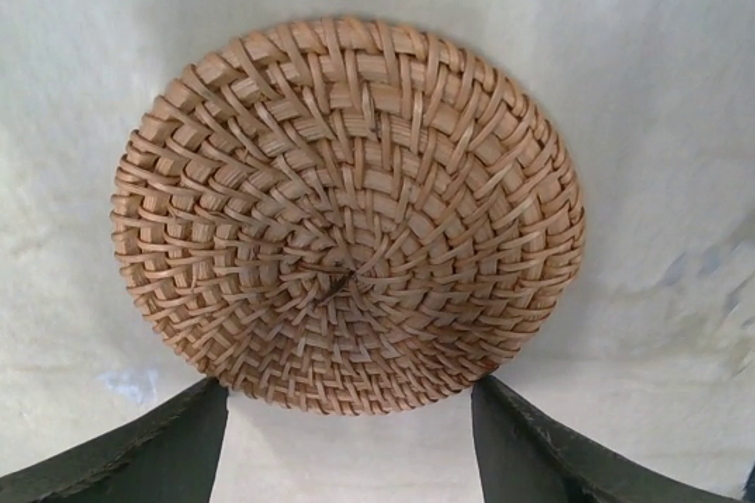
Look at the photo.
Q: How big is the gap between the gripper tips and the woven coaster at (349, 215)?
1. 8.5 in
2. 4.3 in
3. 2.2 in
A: 3
